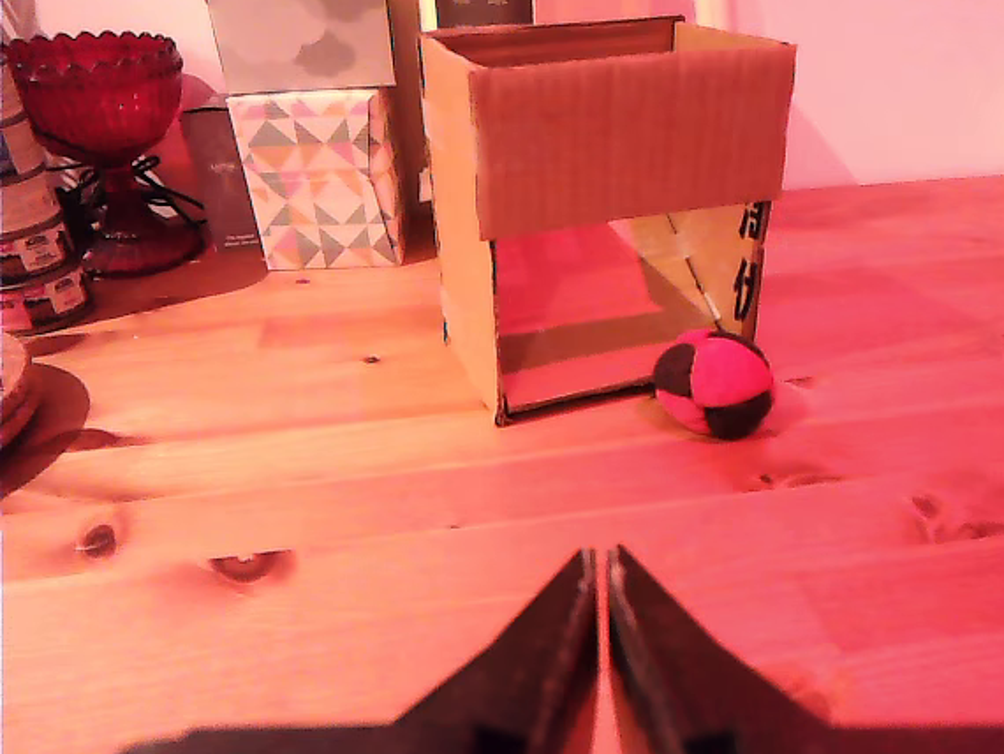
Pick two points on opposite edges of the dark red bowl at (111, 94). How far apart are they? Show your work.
Real size ≈ 16.0 cm
Edges: (91, 35), (118, 275)
Apparent size = √((118 − 91)² + (275 − 35)²) = 242 px
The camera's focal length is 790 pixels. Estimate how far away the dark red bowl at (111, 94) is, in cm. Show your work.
Depth = focal length × real size / apparent size = 790 × 16.0 / 242 = 52.2 cm
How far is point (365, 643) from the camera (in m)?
0.295
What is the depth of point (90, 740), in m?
0.264
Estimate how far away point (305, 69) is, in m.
0.545
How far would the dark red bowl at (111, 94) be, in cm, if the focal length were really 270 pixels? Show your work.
Depth = focal length × real size / apparent size = 270 × 16.0 / 242 = 17.9 cm
